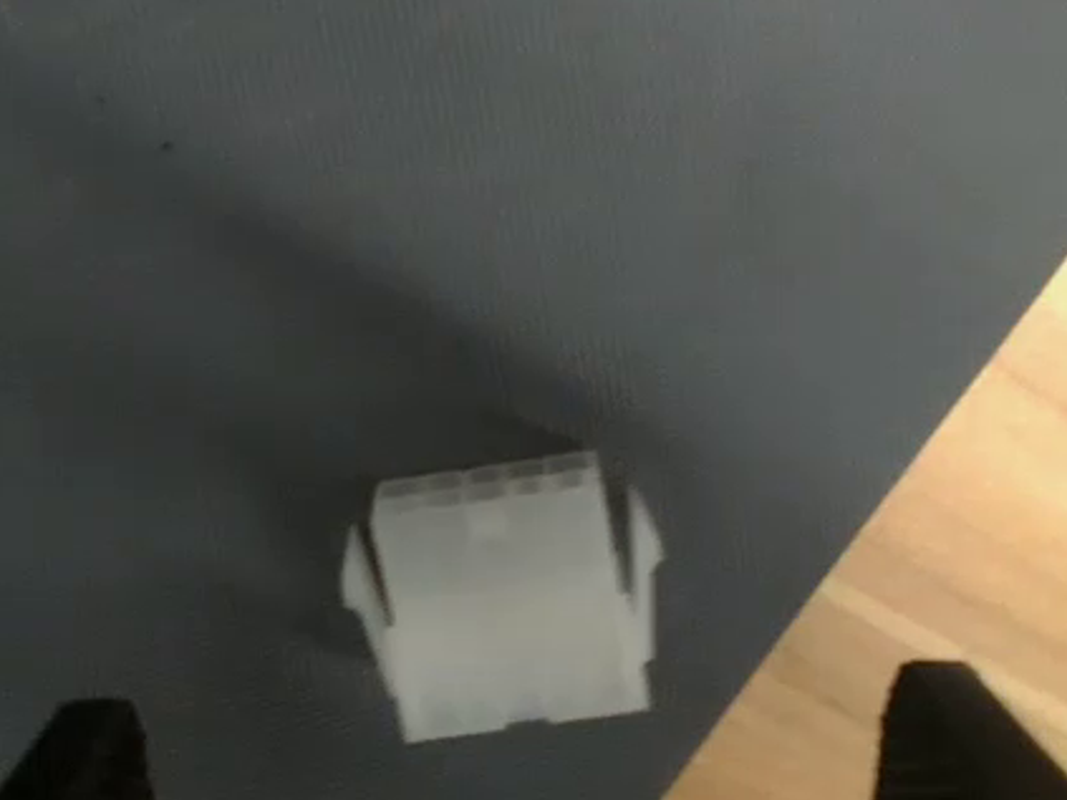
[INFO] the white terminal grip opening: 3.1 cm
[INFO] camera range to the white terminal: 15.1 cm
